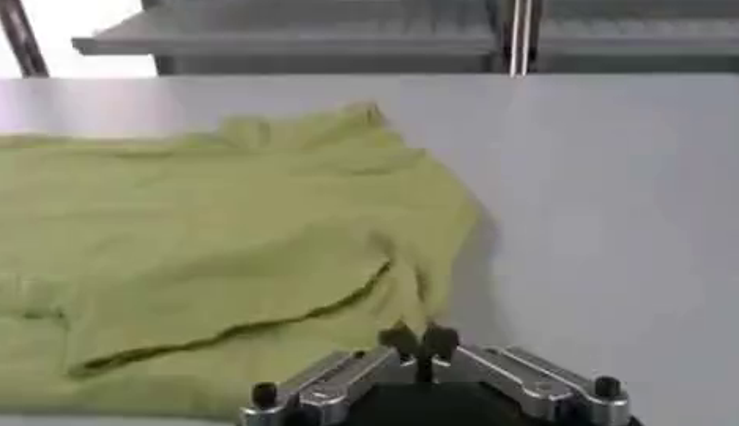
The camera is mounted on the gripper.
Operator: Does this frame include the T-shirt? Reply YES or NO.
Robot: YES
